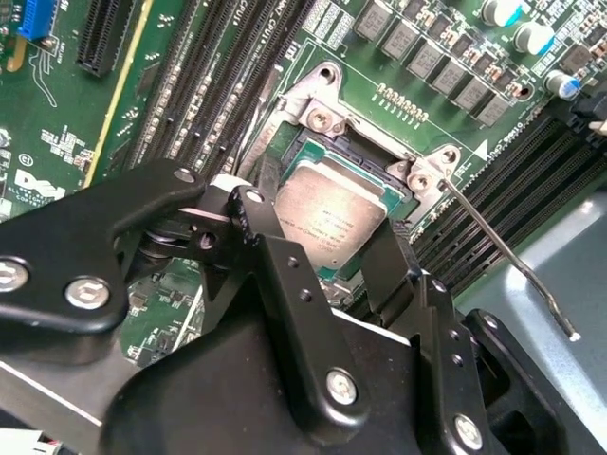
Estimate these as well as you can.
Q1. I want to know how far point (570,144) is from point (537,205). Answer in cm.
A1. 2.7

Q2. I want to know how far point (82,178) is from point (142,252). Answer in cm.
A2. 6.9

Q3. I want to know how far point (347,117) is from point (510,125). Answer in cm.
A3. 6.1

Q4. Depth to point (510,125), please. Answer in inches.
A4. 5.4

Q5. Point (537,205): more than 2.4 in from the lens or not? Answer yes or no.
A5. yes

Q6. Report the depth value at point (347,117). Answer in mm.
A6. 130

